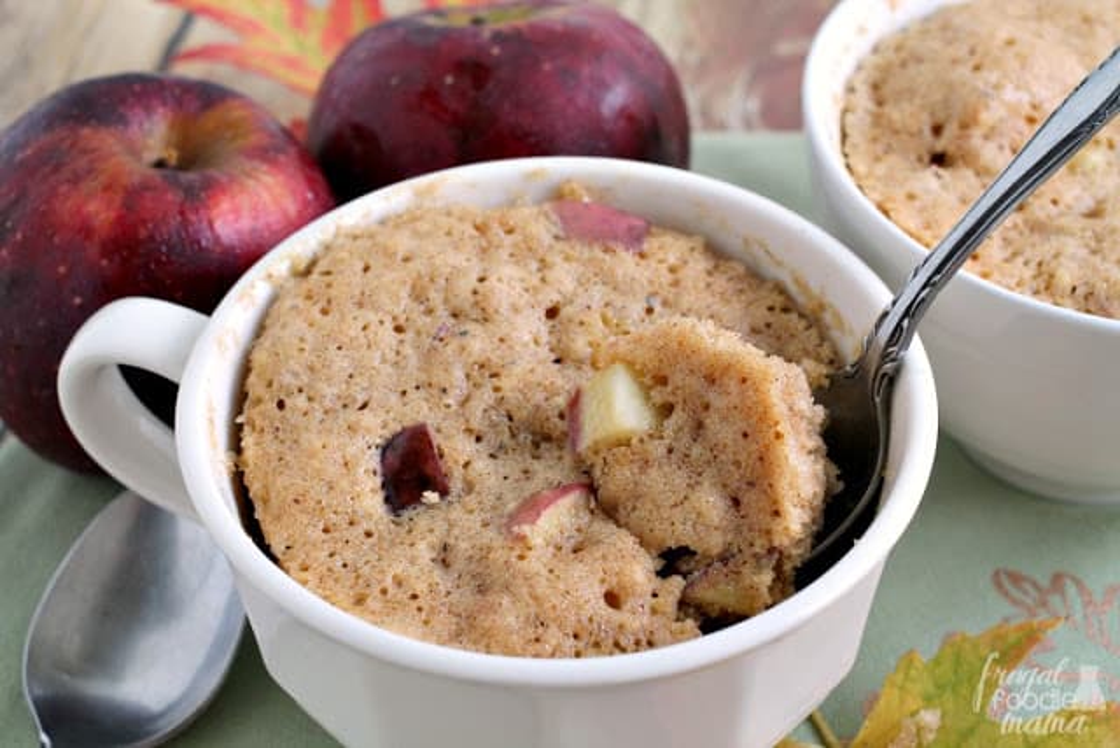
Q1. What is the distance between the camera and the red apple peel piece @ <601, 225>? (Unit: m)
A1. 0.336

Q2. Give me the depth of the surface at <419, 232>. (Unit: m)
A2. 0.334

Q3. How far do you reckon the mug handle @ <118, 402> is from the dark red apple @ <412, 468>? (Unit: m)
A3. 0.059

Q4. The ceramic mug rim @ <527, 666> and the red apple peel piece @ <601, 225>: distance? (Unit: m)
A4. 0.097

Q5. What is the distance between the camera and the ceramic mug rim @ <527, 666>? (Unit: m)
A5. 0.265

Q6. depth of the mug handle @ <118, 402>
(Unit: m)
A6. 0.328

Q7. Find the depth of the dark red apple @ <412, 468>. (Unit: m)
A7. 0.301

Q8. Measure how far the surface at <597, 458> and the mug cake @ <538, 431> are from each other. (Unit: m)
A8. 0.013

